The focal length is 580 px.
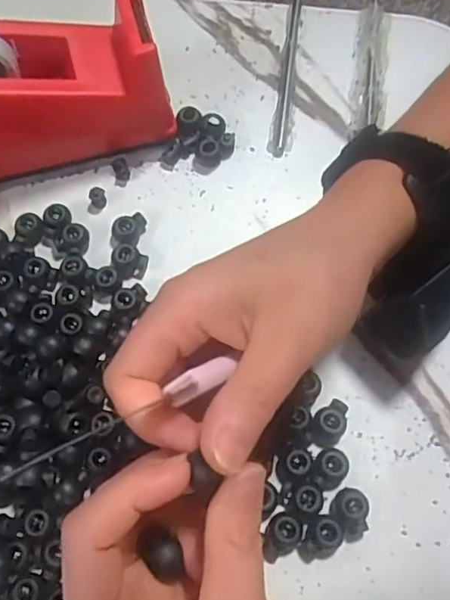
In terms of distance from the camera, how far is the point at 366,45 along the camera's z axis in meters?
0.372

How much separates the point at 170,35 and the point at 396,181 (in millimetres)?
208

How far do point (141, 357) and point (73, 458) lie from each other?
96 millimetres

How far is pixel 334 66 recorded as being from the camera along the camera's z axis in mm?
370

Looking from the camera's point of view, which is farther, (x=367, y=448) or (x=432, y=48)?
(x=432, y=48)

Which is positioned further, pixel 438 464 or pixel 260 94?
pixel 260 94

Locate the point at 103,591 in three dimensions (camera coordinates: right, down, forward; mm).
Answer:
(-37, 88, 175)

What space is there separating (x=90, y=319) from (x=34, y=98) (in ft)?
0.376

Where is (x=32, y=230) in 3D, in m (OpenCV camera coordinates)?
(-0.107, -0.039, 0.316)

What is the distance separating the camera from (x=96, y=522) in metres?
0.178

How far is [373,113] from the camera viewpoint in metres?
0.357

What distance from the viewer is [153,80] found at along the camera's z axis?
0.303m

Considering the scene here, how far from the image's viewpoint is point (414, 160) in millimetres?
246

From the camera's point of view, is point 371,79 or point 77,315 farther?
point 371,79

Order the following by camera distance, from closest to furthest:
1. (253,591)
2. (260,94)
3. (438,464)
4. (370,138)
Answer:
(253,591), (370,138), (438,464), (260,94)

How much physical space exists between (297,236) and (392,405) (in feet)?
0.385

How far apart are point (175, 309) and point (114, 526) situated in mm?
75

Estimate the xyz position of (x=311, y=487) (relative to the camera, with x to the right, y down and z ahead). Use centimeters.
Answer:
(4.0, 8.6, 27.2)

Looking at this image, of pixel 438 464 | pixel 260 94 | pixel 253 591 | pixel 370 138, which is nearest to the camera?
pixel 253 591

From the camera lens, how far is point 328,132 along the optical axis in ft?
1.158

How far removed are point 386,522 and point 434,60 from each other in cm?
27.7

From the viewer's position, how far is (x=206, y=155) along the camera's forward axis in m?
0.335

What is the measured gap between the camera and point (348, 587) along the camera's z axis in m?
0.269
